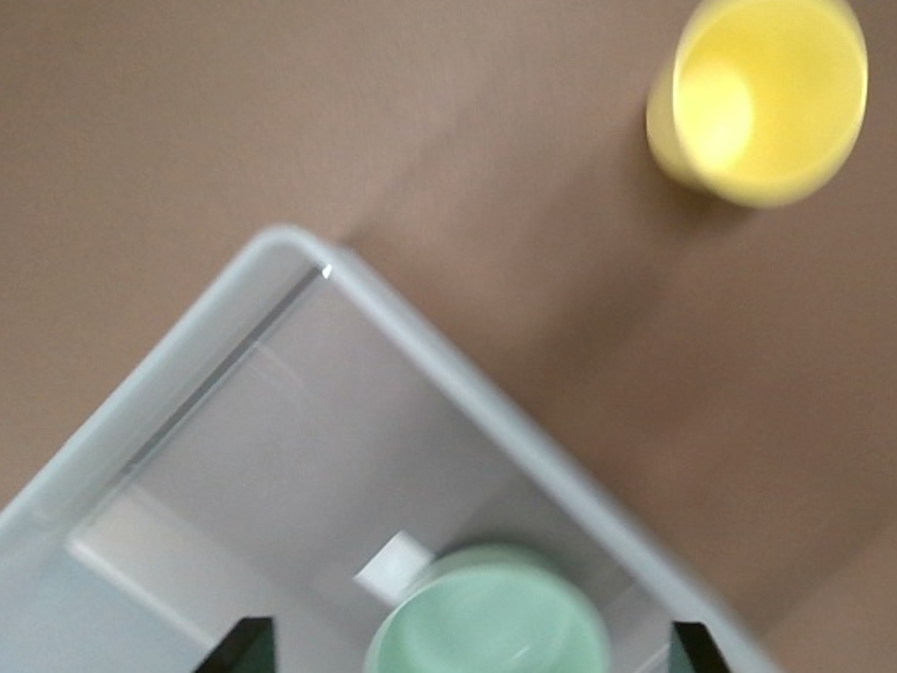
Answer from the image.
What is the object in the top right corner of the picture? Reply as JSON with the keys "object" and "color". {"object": "cup", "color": "yellow"}
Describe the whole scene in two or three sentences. A translucent plastic bin sits on a plain brown surface, with a light green cup-like container and a small white patch inside it. A yellow cup stands on the surface outside the bin. Two dark gripper tips show at the bottom edge of the picture, on either side of the green container.
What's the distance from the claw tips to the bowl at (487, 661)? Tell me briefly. 9.9 inches, roughly.
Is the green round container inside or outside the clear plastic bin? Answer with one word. Inside
